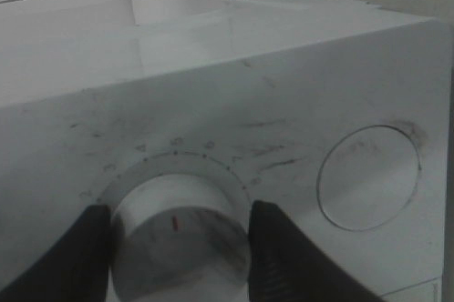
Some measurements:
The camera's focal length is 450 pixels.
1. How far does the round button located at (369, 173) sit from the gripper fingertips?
About 6.5 centimetres.
